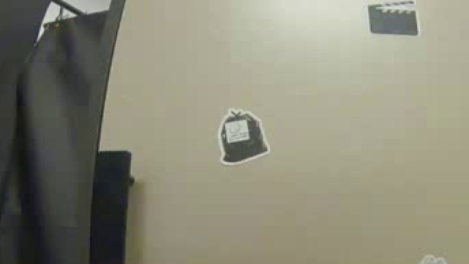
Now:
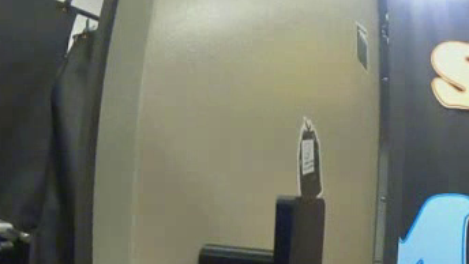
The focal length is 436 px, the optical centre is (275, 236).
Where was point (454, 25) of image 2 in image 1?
hidden
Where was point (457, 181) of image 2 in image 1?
hidden
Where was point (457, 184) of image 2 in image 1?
hidden
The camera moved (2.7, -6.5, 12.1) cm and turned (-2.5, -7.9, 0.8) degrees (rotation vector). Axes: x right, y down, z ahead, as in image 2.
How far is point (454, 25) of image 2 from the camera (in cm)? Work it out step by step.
Match in image 1: hidden, so can't triangulate
Depth by eye ≈ 108.7 cm
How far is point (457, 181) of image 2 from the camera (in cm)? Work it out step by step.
Match in image 1: hidden, so can't triangulate
Depth by eye ≈ 97.6 cm
